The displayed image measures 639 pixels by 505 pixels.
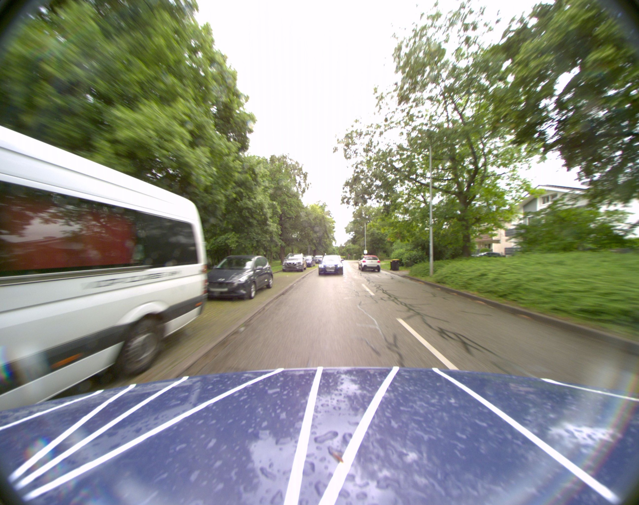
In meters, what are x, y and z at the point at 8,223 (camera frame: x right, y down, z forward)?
(-2.49, -0.25, 1.79)

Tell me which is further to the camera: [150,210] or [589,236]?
[589,236]

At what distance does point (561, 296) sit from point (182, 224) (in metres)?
8.63

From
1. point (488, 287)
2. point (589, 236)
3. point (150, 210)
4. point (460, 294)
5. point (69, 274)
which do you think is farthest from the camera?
point (589, 236)

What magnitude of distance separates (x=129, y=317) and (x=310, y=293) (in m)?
7.14

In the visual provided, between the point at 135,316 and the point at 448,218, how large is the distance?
14.2 m

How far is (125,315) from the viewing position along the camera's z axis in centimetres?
264

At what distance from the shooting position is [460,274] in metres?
10.3

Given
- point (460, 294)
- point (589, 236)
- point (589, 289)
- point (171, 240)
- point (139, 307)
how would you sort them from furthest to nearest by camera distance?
point (589, 236), point (460, 294), point (589, 289), point (171, 240), point (139, 307)

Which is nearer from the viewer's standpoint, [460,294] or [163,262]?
[163,262]

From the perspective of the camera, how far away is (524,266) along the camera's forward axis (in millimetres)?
7904

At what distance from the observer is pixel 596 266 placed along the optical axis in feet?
21.5

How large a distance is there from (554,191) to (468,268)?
2933 cm

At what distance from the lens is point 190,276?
3896 mm

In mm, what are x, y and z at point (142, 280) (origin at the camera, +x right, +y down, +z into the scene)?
(-2309, 326, 2904)

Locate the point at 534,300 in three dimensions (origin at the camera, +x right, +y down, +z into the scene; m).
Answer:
(5.82, 1.23, 6.12)

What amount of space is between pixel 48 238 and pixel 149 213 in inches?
48.0

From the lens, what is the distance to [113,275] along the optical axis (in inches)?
102

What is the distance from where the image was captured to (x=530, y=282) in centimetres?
668

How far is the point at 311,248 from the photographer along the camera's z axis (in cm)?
5658

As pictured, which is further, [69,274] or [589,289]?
[589,289]

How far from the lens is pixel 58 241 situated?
2153mm

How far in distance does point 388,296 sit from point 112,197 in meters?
8.38
